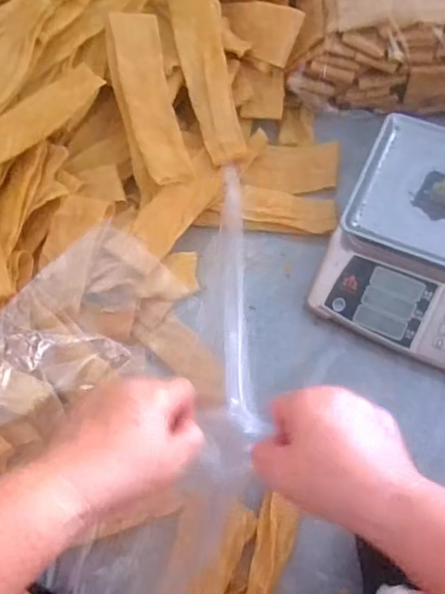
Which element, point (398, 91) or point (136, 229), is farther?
point (398, 91)

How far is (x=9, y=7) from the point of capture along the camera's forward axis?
806mm

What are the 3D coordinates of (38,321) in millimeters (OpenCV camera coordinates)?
(-265, 36, 709)

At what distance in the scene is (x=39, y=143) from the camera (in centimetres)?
78.1

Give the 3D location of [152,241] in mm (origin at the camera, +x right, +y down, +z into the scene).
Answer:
(-106, -84, 750)

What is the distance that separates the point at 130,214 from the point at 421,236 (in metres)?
0.438

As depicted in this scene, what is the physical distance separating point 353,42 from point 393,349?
1.691 feet

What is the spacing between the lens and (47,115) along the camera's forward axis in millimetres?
765

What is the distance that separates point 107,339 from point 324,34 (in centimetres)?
62.9

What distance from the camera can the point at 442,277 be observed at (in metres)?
0.713

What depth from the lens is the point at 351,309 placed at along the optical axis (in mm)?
742

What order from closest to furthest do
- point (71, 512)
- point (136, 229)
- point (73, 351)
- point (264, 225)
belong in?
1. point (71, 512)
2. point (73, 351)
3. point (136, 229)
4. point (264, 225)

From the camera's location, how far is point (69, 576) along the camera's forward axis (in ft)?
1.811

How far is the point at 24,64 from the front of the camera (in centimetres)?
79.5

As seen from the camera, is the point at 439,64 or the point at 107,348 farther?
the point at 439,64

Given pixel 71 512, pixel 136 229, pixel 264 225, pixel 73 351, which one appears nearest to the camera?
pixel 71 512

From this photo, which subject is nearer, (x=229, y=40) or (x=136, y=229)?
(x=136, y=229)

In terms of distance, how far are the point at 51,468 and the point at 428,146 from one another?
29.42 inches

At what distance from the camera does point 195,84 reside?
0.858m

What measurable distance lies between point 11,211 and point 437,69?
730mm

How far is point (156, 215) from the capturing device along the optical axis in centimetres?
77.8

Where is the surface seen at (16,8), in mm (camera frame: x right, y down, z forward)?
(-329, -459, 806)

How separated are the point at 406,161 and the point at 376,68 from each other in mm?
212
